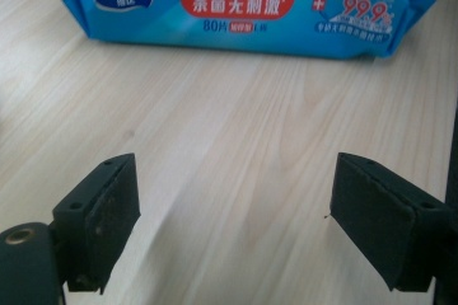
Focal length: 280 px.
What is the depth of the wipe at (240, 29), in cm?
16.0
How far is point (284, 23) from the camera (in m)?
0.15
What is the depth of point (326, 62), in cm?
16.7
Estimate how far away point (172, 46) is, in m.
0.18
